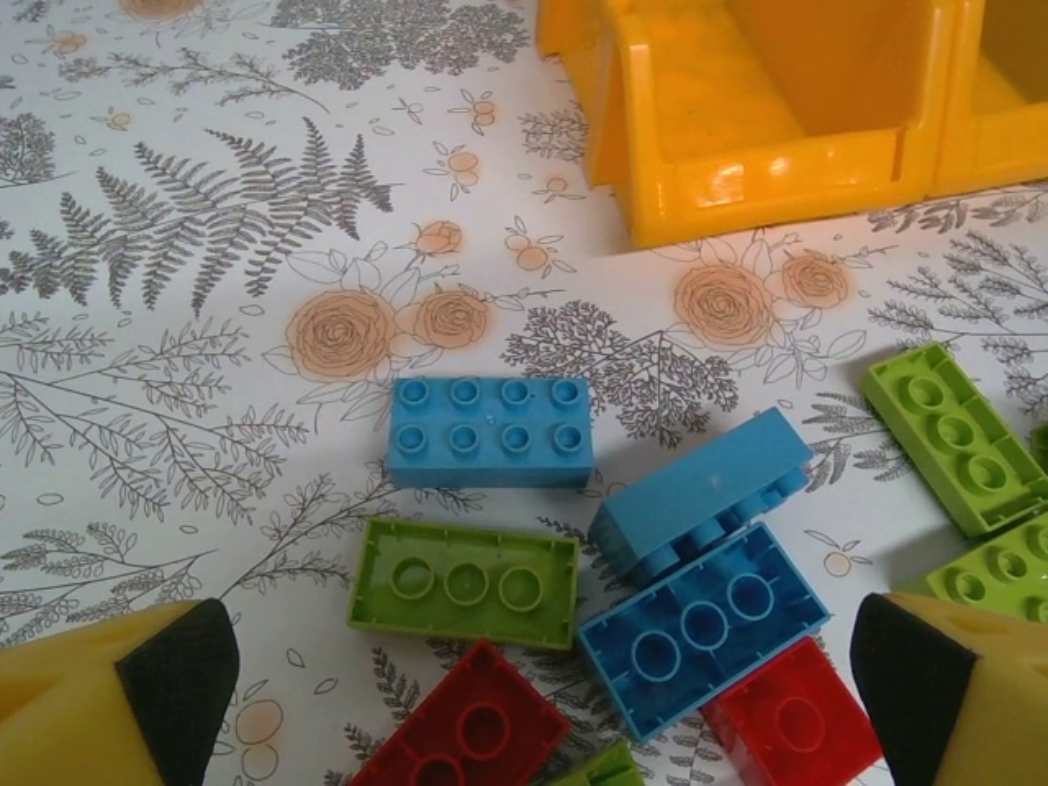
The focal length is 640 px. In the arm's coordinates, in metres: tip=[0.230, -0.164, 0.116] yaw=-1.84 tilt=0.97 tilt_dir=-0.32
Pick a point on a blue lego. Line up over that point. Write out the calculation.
Blue lego: pixel (660, 523)
Spot straight below the gripper: (519, 682)
Offset right in the picture ≈ 0.039 m
Offset up in the picture ≈ 0.040 m
Picture right, in the arm's axes = (cos(yaw), sin(yaw)) = (cos(-1.84), sin(-1.84)) = (-0.266, -0.964)
Picture up, in the arm's axes = (-sin(yaw), cos(yaw)) = (0.964, -0.266)
Move = offset right · picture right + offset up · picture up = 0.039 · (-0.266, -0.964) + 0.040 · (0.964, -0.266) = (0.028, -0.048) m
New position = tip + move = (0.230, -0.164) + (0.028, -0.048) = (0.258, -0.212) m
Length of the move = √(0.028² + (-0.048)²) = 0.056 m
Lined up to begin with (within 0.02 m)? 0.056 ≥ 0.02, so no
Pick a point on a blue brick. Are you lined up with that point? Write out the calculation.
Blue brick: pixel (482, 433)
Spot straight below the gripper: (519, 682)
Offset right in the picture ≈ -0.012 m
Offset up in the picture ≈ 0.072 m
Picture right, in the arm's axes = (cos(yaw), sin(yaw)) = (cos(-1.84), sin(-1.84)) = (-0.266, -0.964)
Picture up, in the arm's axes = (-sin(yaw), cos(yaw)) = (0.964, -0.266)
Move = offset right · picture right + offset up · picture up = -0.012 · (-0.266, -0.964) + 0.072 · (0.964, -0.266) = (0.073, -0.008) m
New position = tip + move = (0.230, -0.164) + (0.073, -0.008) = (0.303, -0.172) m
Length of the move = √(0.073² + (-0.008)²) = 0.073 m
Lined up (within 0.02 m)? 0.073 ≥ 0.02, so no
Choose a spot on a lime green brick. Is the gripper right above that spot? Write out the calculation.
Lime green brick: pixel (431, 580)
Spot straight below the gripper: (519, 682)
Offset right in the picture ≈ -0.025 m
Offset up in the picture ≈ 0.028 m
Picture right, in the arm's axes = (cos(yaw), sin(yaw)) = (cos(-1.84), sin(-1.84)) = (-0.266, -0.964)
Picture up, in the arm's axes = (-sin(yaw), cos(yaw)) = (0.964, -0.266)
Move = offset right · picture right + offset up · picture up = -0.025 · (-0.266, -0.964) + 0.028 · (0.964, -0.266) = (0.034, 0.017) m
New position = tip + move = (0.230, -0.164) + (0.034, 0.017) = (0.264, -0.147) m
Length of the move = √(0.034² + 0.017²) = 0.038 m
Lined up (within 0.02 m)? 0.038 ≥ 0.02, so no
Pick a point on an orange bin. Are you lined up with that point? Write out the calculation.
Orange bin: pixel (740, 113)
Spot straight below the gripper: (519, 682)
Offset right in the picture ≈ 0.104 m
Offset up in the picture ≈ 0.246 m
Picture right, in the arm's axes = (cos(yaw), sin(yaw)) = (cos(-1.84), sin(-1.84)) = (-0.266, -0.964)
Picture up, in the arm's axes = (-sin(yaw), cos(yaw)) = (0.964, -0.266)
Move = offset right · picture right + offset up · picture up = 0.104 · (-0.266, -0.964) + 0.246 · (0.964, -0.266) = (0.209, -0.166) m
New position = tip + move = (0.230, -0.164) + (0.209, -0.166) = (0.439, -0.330) m
Length of the move = √(0.209² + (-0.166)²) = 0.267 m
Lined up (within 0.02 m)? 0.267 ≥ 0.02, so no
